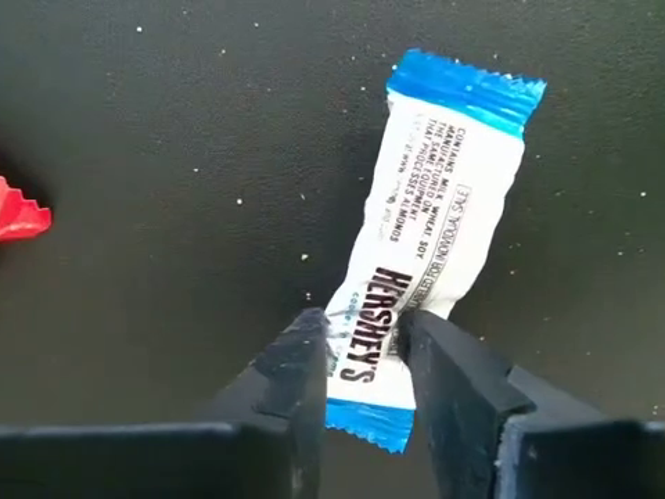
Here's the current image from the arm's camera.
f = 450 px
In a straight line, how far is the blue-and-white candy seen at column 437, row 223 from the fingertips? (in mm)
approx. 32 millimetres
